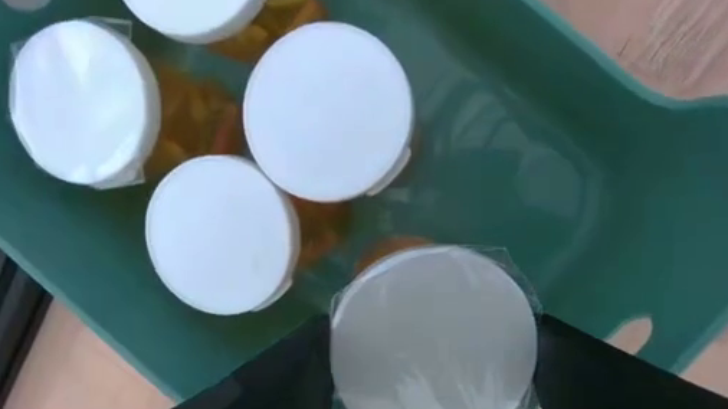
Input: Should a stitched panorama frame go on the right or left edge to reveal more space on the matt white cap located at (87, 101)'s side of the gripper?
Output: left
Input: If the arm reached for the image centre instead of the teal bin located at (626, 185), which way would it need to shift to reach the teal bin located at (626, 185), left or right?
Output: right
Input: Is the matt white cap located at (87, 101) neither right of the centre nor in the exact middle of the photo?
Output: yes
